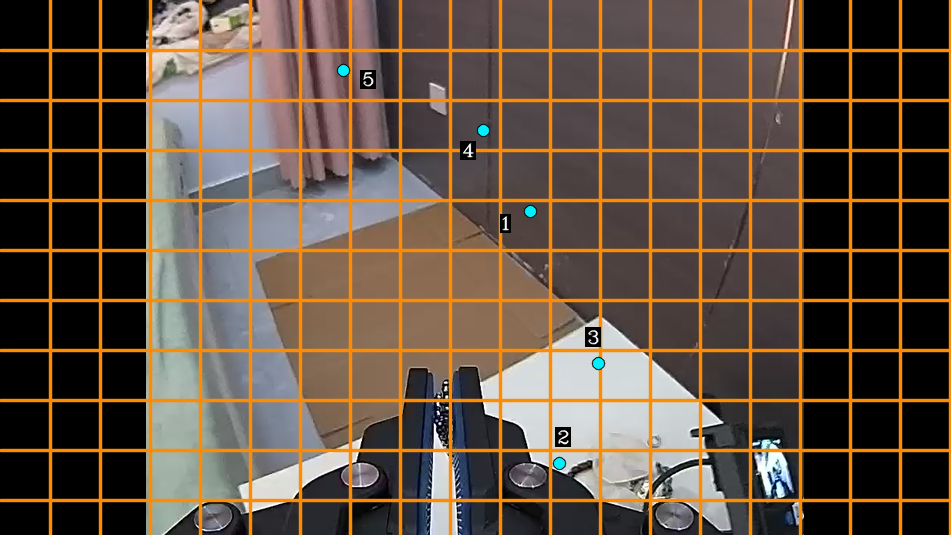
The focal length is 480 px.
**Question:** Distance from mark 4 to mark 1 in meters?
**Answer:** The distance is about 0.27 metres.

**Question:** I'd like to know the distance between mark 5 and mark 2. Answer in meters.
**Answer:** Looks like 1.53 metres.

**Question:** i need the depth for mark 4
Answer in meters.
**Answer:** Close to 1.28 metres.

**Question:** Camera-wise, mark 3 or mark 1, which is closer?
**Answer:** Mark 3 is nearer the lens.

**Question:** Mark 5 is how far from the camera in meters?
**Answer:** That's 1.54 metres.

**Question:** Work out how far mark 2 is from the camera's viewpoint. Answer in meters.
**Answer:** It's roughly 0.41 metres from the lens.

